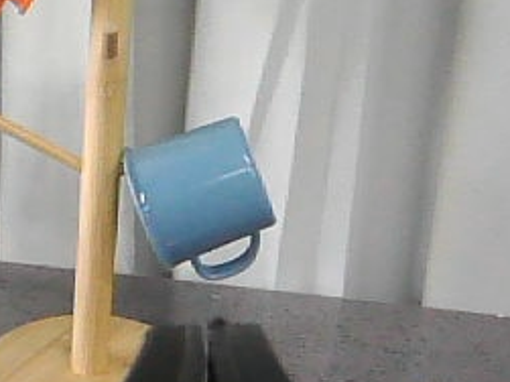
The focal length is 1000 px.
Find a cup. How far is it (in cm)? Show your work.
Location: (200, 198)
Edges: (143, 224), (263, 184)
Span in the image = √((263 − 143)² + (224 − 184)²) = 126 px
True span ≈ 6.8 cm
Depth = focal length × true span ÷ span in the image = 1000 × 6.8 ÷ 126 = 54.0 cm
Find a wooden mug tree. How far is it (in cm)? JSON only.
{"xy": [47, 380], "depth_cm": 57.7}
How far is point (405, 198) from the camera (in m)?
0.72
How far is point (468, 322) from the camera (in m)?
0.71
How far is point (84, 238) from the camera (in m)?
0.57
